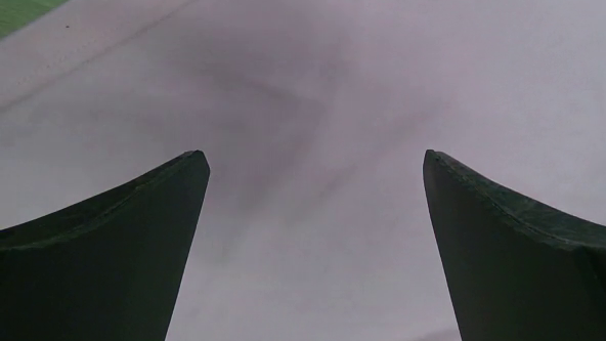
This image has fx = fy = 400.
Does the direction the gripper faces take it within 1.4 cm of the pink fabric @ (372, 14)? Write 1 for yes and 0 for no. 0
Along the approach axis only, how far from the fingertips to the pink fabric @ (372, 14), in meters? 0.08 m from the fingertips.
